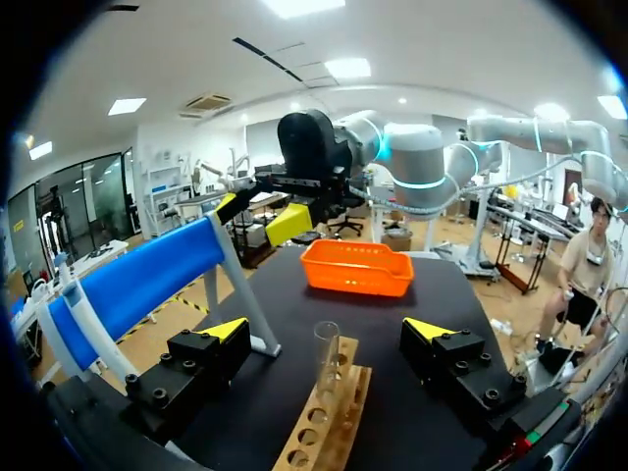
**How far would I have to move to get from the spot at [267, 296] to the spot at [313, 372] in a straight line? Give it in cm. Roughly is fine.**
26 cm

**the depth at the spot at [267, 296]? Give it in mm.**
Looks like 527 mm.

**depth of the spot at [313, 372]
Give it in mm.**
Its depth is about 317 mm.

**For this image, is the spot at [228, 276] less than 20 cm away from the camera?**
No.

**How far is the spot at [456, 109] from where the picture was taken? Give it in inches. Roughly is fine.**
It's about 122 in away.

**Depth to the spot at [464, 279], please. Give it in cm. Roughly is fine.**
I'd say 56 cm.

